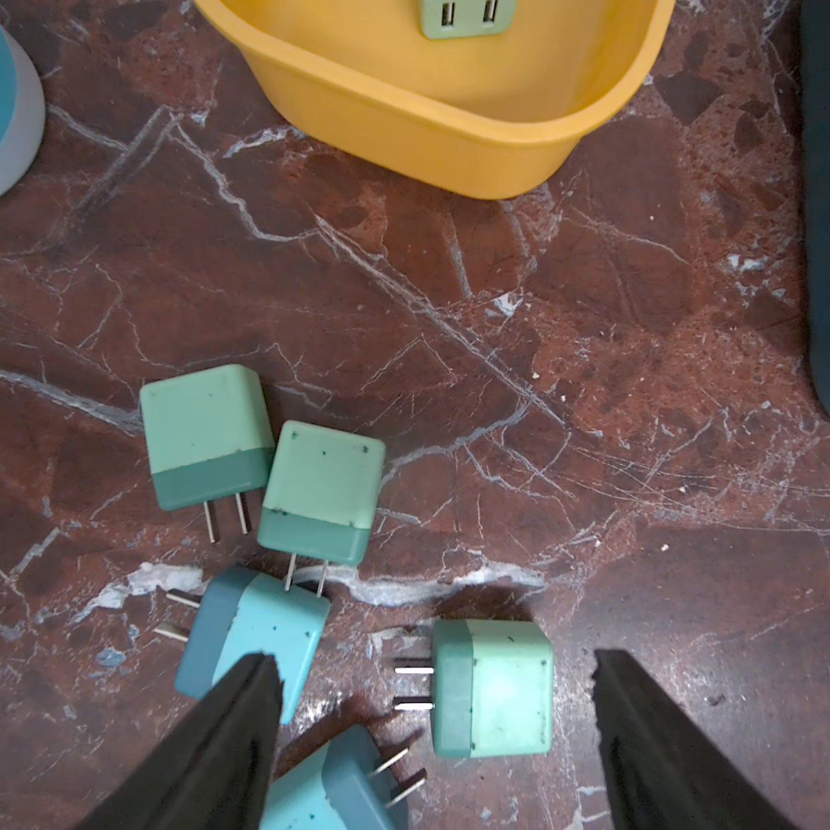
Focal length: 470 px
From what the wrist cam shows, up or down to be dead-on the yellow bin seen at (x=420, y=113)?
Answer: up
How far forward must the end effector still travel before its fingertips draw level with the teal plug seen at (x=489, y=667)? In cm, please.
Answer: 5.4 centimetres
what sideways move puts the gripper in line with the yellow bin? In cm, please.
Answer: left: 0.4 centimetres
Compute the lateral displacement of the teal plug seen at (x=489, y=667) from the center of the fingertips. In cm, please.
Answer: right: 2.1 centimetres
If the end effector travels 20 centimetres straight along where it's pointed, does it stop short of the yellow bin?
Answer: no
